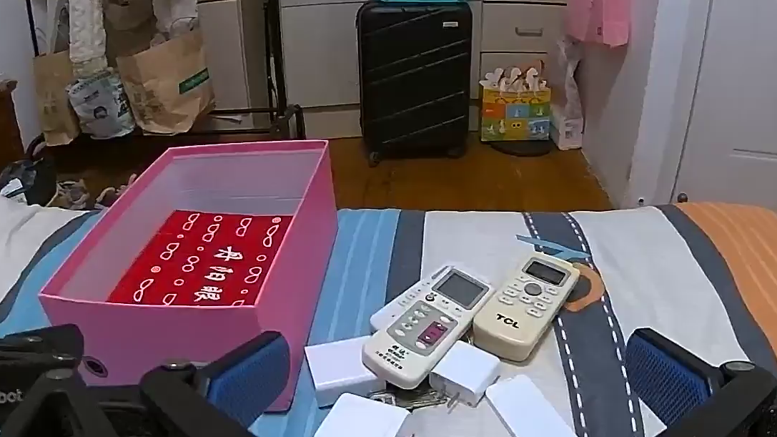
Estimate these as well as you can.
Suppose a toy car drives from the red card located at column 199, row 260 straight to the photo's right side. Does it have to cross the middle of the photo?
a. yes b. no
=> a
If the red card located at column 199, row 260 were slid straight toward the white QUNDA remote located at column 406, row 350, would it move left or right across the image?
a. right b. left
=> a
